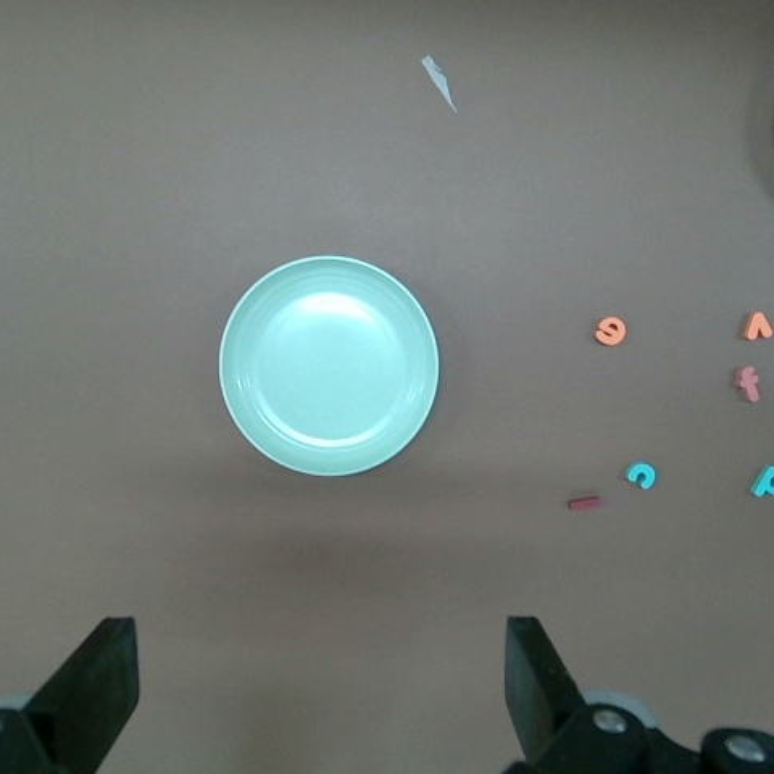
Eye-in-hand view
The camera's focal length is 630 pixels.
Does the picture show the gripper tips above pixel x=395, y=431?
No

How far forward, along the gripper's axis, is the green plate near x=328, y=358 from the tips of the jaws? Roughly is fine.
17 in

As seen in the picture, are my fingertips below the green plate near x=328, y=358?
Yes

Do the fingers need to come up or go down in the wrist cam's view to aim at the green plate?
Up

